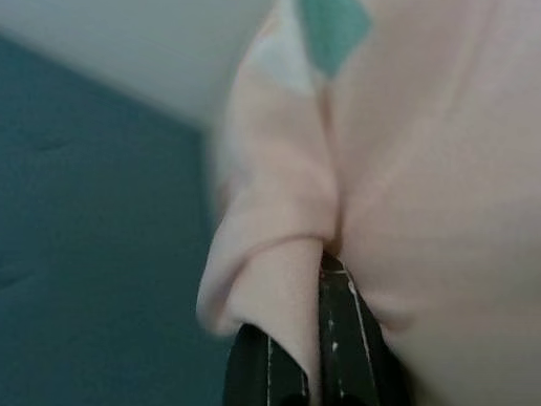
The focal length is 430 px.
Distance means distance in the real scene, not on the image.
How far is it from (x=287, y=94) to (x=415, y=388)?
0.240 feet

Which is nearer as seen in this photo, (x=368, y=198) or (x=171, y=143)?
(x=368, y=198)

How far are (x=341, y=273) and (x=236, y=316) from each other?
0.069 feet

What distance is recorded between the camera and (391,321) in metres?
0.077

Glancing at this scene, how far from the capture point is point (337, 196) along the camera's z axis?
0.308 ft

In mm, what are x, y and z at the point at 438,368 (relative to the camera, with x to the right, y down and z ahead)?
(28, 28, 70)

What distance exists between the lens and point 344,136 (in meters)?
0.103

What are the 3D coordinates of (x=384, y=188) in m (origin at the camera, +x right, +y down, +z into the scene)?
(0.025, -0.003, 0.092)

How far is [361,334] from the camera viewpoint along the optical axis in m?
0.069

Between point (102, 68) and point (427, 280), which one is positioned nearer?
point (427, 280)

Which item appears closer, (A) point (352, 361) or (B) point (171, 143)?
(A) point (352, 361)

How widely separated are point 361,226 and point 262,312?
0.031 meters

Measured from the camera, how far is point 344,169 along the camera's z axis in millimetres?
100

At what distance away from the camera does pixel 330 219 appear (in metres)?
0.089

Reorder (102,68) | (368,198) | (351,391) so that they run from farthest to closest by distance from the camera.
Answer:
(102,68), (368,198), (351,391)

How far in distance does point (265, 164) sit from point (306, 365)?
5.0cm

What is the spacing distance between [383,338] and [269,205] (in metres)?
0.036

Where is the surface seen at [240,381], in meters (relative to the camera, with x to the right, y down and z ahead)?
(-0.005, 0.027, 0.065)

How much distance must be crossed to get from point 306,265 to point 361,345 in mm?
18

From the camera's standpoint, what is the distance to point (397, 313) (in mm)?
78

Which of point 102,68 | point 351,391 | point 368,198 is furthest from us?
point 102,68

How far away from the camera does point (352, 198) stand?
0.095 meters

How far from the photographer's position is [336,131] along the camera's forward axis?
4.11 inches
